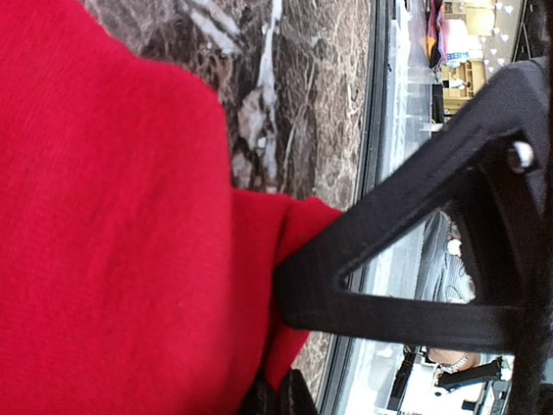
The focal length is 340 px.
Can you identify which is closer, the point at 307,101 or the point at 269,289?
the point at 269,289

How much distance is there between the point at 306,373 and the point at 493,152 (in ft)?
0.39

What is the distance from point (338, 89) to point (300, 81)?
37mm

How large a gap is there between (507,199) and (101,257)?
0.08m

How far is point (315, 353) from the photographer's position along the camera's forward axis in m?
0.14

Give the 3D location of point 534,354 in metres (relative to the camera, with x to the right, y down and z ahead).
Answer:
(0.052, 0.029, 0.049)

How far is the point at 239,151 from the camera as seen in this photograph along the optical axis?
0.08m

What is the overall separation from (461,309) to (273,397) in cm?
4.9

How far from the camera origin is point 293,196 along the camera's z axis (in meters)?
0.11

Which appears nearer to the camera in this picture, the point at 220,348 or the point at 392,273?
the point at 220,348

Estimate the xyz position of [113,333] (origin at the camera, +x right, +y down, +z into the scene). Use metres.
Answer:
(-0.024, 0.018, 0.043)

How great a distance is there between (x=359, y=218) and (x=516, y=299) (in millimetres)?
57

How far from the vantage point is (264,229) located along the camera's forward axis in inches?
3.07

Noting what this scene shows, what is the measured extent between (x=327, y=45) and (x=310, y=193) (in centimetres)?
6.0

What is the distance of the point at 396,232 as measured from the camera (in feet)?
0.23

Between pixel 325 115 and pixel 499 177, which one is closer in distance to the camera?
pixel 499 177

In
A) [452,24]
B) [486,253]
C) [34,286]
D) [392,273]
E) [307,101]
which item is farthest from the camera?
[452,24]

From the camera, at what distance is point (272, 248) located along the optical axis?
0.08m

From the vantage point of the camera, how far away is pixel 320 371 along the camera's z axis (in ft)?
0.50

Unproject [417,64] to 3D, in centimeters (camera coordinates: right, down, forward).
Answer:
(17.6, -17.8, 37.0)

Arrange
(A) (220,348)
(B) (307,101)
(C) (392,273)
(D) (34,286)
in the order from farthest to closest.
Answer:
(C) (392,273) → (B) (307,101) → (A) (220,348) → (D) (34,286)

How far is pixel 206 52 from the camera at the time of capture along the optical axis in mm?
64

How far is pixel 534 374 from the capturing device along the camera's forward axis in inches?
1.89
